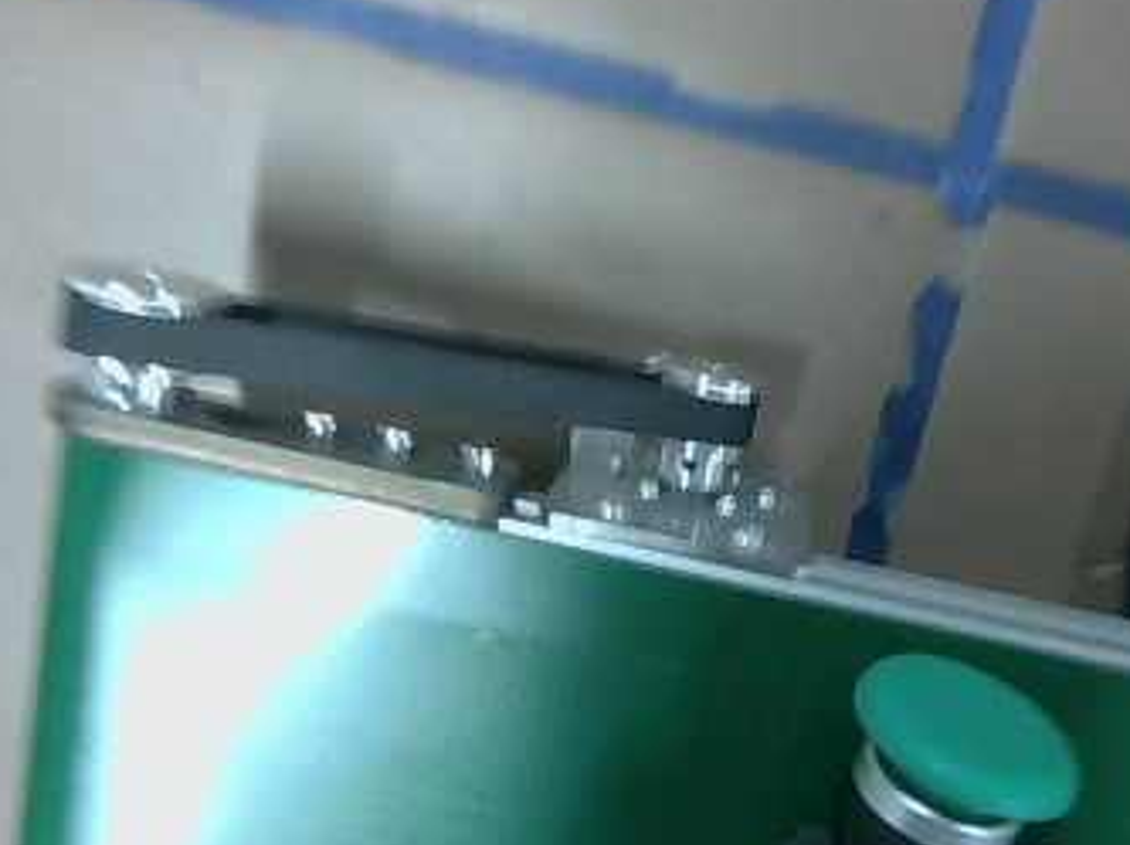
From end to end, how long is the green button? Probably 3.8cm.
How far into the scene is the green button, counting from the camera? The depth is 25.5cm.
